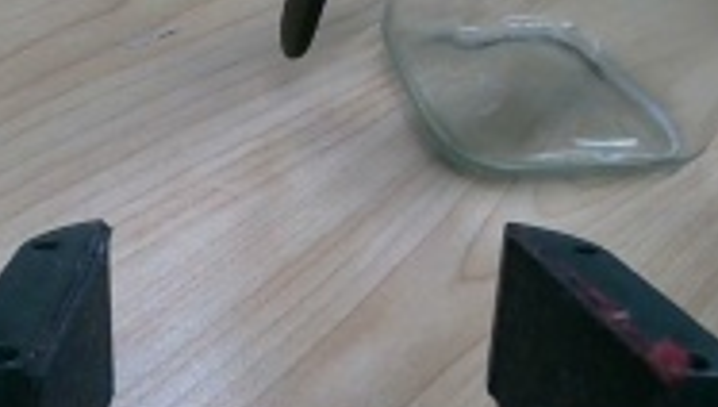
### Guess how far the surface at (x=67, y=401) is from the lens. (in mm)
74 millimetres

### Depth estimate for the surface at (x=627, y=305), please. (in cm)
8.5 centimetres

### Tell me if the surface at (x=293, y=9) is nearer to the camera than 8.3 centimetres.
No

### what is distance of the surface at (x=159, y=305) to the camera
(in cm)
15.7 centimetres

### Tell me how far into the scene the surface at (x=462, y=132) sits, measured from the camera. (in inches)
7.7 inches

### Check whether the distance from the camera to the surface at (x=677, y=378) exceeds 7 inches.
No

